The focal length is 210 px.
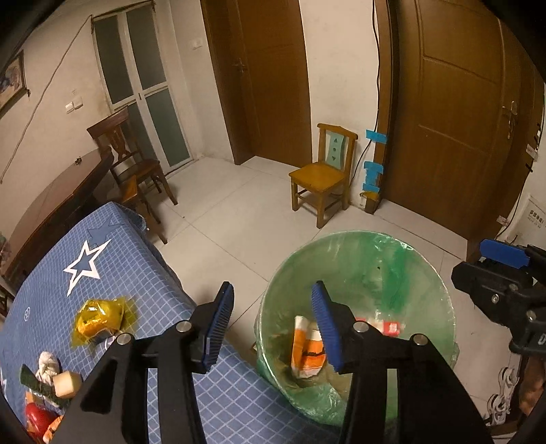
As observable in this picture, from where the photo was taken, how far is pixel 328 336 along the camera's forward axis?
0.08m

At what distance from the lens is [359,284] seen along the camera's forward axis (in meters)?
0.31

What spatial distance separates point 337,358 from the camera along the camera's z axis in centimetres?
6.5

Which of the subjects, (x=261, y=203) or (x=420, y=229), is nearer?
(x=420, y=229)

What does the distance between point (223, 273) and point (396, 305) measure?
3.112 feet

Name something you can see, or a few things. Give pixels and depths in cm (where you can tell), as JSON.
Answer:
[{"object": "small yellow wooden chair", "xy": [322, 174], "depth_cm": 115.1}, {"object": "beige block", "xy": [68, 384]}, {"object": "dark wooden table", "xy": [58, 198]}, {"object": "yellow foil wrapper", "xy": [99, 319]}, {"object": "bin", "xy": [403, 253], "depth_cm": 24.5}, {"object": "cup", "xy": [305, 348], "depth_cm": 26.4}]

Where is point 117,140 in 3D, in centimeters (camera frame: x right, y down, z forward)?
(-133.3, -78.9, 130.4)

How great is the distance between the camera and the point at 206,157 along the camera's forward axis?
7.254 ft

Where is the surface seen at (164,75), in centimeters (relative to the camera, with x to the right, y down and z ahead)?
(-108.6, -157.0, 144.5)

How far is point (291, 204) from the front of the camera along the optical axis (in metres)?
1.41

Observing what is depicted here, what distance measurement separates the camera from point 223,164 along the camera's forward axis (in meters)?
2.00

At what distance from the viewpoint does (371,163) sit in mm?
1026

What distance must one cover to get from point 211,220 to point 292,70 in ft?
3.95

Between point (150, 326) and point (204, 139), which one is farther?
point (204, 139)

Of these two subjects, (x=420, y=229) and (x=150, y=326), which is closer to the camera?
(x=150, y=326)

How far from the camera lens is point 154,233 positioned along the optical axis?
4.564 feet

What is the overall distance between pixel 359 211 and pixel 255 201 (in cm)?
72.4

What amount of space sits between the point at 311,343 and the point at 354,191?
3.798ft
